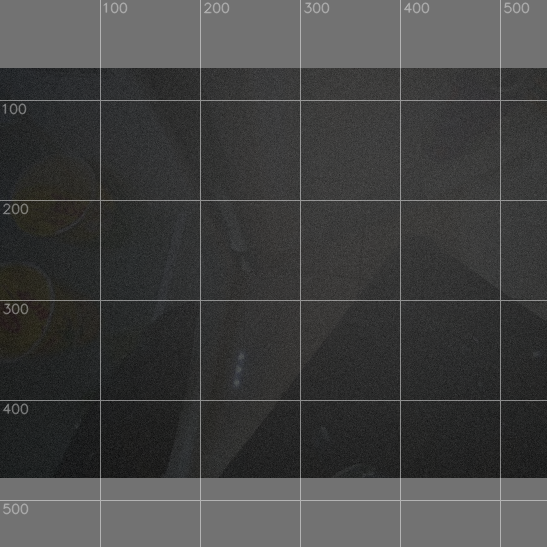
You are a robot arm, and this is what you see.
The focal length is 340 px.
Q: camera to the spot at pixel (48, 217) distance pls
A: ~0.346m.
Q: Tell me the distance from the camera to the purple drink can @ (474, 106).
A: ~0.311m.
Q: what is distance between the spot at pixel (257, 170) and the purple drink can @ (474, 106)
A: ~0.213m.
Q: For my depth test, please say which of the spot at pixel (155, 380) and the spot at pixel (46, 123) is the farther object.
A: The spot at pixel (46, 123).
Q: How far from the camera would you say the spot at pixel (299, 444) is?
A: ~0.650m.
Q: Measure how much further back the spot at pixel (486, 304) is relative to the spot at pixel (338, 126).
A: ~0.308m.
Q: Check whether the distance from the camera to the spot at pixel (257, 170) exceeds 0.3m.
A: Yes.
